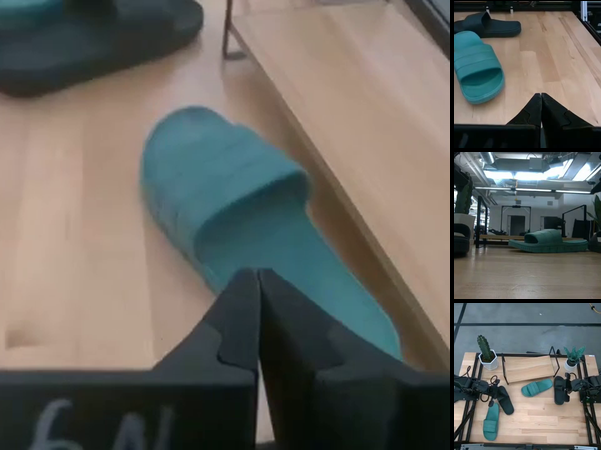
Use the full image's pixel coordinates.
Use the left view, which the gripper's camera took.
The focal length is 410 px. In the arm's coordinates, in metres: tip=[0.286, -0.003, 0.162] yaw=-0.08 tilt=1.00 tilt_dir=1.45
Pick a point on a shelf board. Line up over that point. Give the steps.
Shelf board: pixel (422, 189)
Where the gripper would land: (218, 423)
Gap right in the picture ≈ 0.153 m
Gap up in the picture ≈ 0.158 m
Picture right, in the arm's axes = (cos(yaw), sin(yaw)) = (cos(-0.08), sin(-0.08)) = (0.997, -0.080)
Picture up, in the arm's axes = (-sin(yaw), cos(yaw)) = (0.080, 0.997)
Move = gap right * picture right + gap up * picture up = 0.153 * (0.997, -0.080) + 0.158 * (0.080, 0.997) = (0.165, 0.145) m
Target = tip + move = (0.286, -0.003) + (0.165, 0.145) = (0.451, 0.142) m
Length of the move = sqrt(0.165^2 + 0.145^2) = 0.220 m
Lined up to begin with (within 0.02 m)? 0.220 >= 0.02, so no
